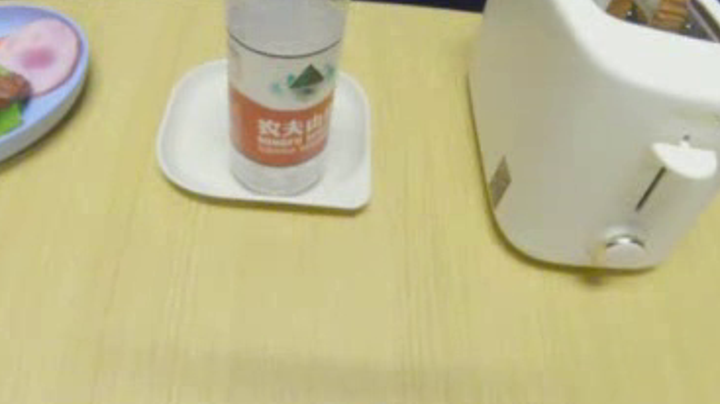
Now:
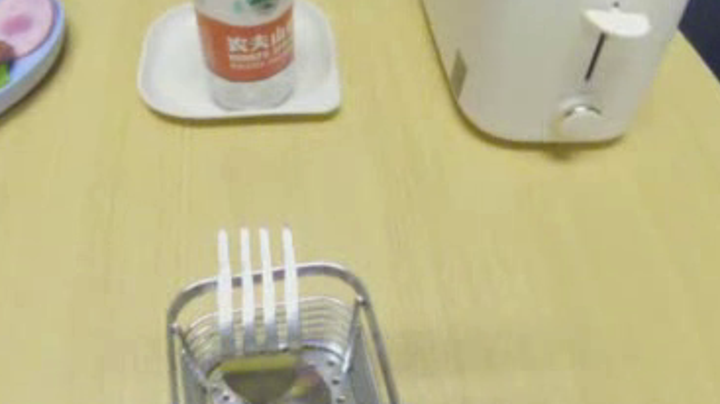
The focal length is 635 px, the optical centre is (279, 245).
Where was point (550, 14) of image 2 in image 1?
[612, 139]
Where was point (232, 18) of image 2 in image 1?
[268, 100]
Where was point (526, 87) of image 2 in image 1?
[572, 211]
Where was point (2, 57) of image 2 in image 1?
[17, 94]
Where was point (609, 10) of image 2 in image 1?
[677, 145]
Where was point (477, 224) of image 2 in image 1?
[493, 345]
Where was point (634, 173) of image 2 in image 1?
[664, 307]
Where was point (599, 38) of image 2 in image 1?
[659, 172]
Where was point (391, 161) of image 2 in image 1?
[413, 265]
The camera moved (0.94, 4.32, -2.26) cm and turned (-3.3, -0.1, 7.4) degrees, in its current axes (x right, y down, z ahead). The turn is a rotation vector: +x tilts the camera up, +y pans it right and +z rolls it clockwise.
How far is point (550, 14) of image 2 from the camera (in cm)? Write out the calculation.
Same point in image 1: (612, 139)
Lens distortion: too large to triangulate
Estimated depth ≈ 28.9 cm
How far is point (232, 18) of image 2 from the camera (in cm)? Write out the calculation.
Same point in image 1: (268, 100)
Lens distortion: too large to triangulate
Estimated depth ≈ 33.7 cm
